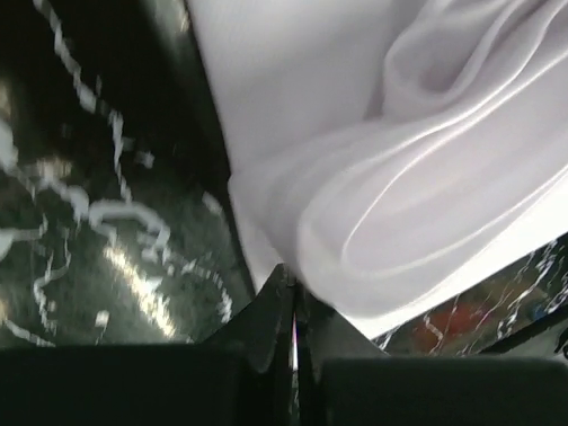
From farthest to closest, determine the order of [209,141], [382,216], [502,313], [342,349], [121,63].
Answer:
[502,313] → [382,216] → [209,141] → [121,63] → [342,349]

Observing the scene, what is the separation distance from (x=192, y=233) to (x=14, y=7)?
80mm

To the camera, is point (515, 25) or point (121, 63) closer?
point (121, 63)

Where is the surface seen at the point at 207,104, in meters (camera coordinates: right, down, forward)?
(-0.020, -0.029, 0.119)

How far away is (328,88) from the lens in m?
0.13

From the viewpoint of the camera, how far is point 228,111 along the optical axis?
123 millimetres

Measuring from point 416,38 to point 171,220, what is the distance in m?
0.09

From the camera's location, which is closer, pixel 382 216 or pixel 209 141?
pixel 209 141

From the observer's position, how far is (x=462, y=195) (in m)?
0.17

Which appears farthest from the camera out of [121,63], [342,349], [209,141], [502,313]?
[502,313]

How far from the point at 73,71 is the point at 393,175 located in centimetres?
9.6

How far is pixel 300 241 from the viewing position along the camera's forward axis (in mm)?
143

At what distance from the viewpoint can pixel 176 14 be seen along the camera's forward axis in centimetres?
10.1

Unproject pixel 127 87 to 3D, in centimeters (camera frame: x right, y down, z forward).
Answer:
(-3.8, -3.0, 10.8)

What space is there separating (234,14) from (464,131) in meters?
0.09

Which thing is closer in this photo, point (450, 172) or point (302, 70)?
point (302, 70)

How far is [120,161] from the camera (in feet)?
0.39

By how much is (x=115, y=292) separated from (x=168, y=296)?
2.0cm

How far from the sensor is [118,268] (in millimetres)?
145

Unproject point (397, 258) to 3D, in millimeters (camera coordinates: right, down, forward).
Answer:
(44, 18, 170)

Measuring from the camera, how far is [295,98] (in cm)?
12.9

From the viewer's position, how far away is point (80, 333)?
15.8cm

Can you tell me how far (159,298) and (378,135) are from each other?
0.10 m
